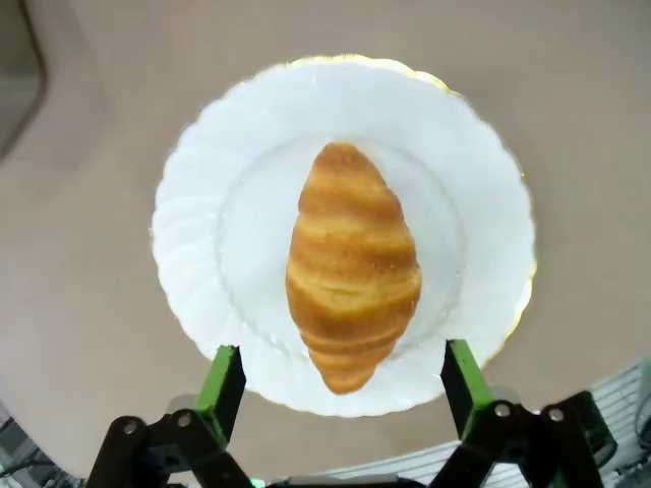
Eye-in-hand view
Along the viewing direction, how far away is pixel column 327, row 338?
approximately 17.5 centimetres
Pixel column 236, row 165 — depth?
approximately 18.6 centimetres
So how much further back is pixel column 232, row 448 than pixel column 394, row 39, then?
approximately 13.3 centimetres
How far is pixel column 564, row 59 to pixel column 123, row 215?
approximately 28.4 centimetres
